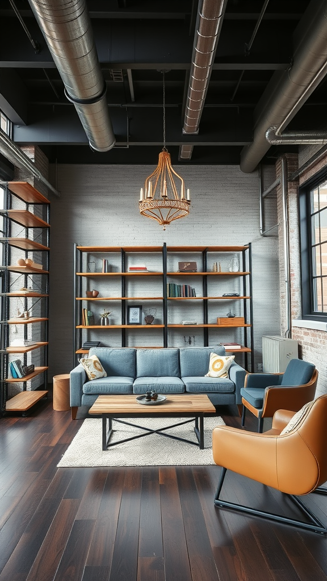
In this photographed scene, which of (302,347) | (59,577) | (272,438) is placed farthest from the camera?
(302,347)

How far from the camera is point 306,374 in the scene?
4.11m

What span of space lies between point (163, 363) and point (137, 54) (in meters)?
3.74

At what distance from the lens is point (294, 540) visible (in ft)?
7.80

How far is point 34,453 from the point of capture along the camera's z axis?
150 inches

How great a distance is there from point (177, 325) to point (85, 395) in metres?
2.13

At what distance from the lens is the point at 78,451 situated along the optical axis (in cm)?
381

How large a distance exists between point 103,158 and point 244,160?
2463 mm

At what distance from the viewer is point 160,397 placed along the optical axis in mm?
4121

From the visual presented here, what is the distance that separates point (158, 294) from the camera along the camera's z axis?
7023 millimetres

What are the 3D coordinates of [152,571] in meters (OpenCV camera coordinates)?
(-0.06, 1.49, 2.10)

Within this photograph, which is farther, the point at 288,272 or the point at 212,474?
the point at 288,272

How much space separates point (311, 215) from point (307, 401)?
323 centimetres

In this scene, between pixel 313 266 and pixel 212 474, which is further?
pixel 313 266

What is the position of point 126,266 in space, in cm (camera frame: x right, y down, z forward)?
(-67, -43, 710)

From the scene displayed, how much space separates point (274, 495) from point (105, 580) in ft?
4.84

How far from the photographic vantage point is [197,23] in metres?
3.02

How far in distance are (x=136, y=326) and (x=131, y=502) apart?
3.70 metres

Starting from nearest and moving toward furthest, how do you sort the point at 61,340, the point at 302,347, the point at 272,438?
the point at 272,438 → the point at 302,347 → the point at 61,340

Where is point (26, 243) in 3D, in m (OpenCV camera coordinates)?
(-1.90, -0.65, 5.51)

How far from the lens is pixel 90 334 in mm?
6953

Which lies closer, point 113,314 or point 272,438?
point 272,438

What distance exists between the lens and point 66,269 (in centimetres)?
702
